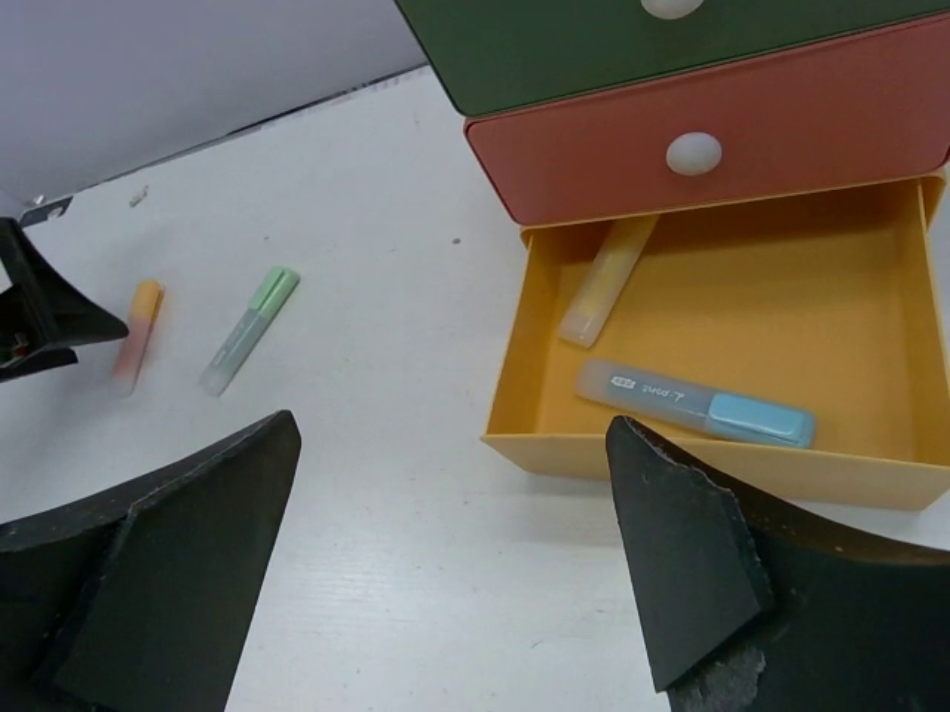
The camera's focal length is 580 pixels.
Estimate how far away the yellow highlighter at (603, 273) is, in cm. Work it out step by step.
Real span ≈ 2.2 cm
Edges: (591, 267), (624, 284)
Span in the image = √((624 − 591)² + (284 − 267)²) = 37 px
Distance from the camera = focal length × real span ÷ span in the image = 580 × 2.2 ÷ 37 = 34.5 cm
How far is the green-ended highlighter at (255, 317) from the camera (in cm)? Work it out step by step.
Real span ≈ 11.7 cm
Edges: (205, 391), (288, 270)
Span in the image = √((288 − 205)² + (391 − 270)²) = 147 px
Distance from the camera = focal length × real span ÷ span in the image = 580 × 11.7 ÷ 147 = 46.2 cm
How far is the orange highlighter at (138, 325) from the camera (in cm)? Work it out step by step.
Real span ≈ 10.8 cm
Edges: (120, 389), (153, 279)
Span in the image = √((153 − 120)² + (389 − 279)²) = 115 px
Distance from the camera = focal length × real span ÷ span in the image = 580 × 10.8 ÷ 115 = 54.5 cm
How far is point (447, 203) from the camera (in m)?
0.458
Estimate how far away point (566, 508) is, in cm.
30.8
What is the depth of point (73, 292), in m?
0.461
